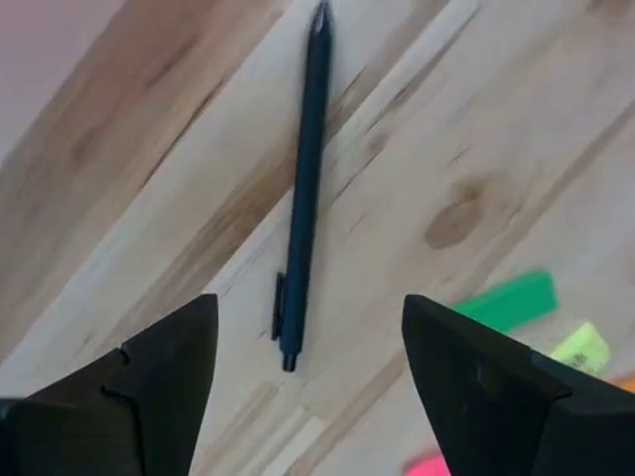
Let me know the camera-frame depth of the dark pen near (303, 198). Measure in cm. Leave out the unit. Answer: 17.0
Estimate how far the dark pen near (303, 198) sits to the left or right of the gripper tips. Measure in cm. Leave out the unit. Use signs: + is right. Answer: -0.1
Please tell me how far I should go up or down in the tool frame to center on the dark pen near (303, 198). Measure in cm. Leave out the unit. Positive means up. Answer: 1.3
